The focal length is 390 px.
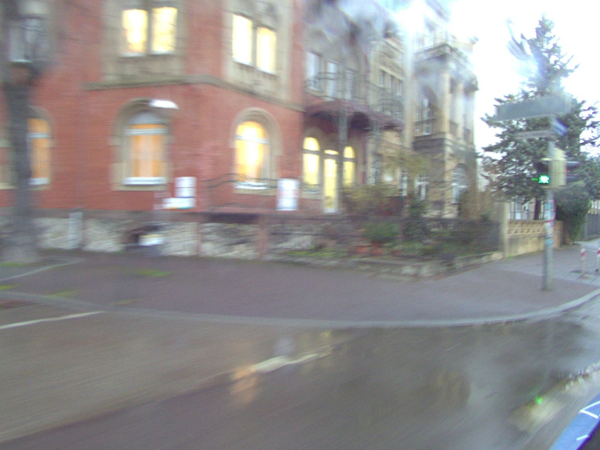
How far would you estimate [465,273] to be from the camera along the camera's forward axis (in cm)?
1017

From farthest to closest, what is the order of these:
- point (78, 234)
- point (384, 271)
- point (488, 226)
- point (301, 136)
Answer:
point (301, 136) > point (488, 226) > point (78, 234) > point (384, 271)

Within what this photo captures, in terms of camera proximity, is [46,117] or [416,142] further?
[416,142]

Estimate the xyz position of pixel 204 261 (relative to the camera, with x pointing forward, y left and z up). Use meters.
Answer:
(10.58, 2.60, -0.96)

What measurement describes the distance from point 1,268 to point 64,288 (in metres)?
3.25

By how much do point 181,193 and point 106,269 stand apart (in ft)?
12.0

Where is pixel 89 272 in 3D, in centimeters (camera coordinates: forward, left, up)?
(839, 462, -101)

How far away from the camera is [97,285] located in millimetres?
7391

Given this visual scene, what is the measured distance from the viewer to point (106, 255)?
36.8 ft

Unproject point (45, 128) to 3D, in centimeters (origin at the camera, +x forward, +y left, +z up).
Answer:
(1281, 866, 317)

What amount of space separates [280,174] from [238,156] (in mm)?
1900

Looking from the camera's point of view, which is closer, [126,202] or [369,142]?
[126,202]

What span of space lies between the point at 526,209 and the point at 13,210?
42.2 meters

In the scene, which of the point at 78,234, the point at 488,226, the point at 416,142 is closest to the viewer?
the point at 78,234

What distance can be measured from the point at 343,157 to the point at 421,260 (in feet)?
22.1

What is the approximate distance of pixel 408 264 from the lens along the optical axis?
32.0 ft

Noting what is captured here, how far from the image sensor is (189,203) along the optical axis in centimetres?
1173

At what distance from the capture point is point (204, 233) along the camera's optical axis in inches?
455

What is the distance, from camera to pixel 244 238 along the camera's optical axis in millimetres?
11100

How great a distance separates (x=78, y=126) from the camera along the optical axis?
12.6m

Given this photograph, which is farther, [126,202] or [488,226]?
[488,226]

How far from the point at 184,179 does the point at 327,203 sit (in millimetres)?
6686

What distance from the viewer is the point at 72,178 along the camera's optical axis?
12.7m
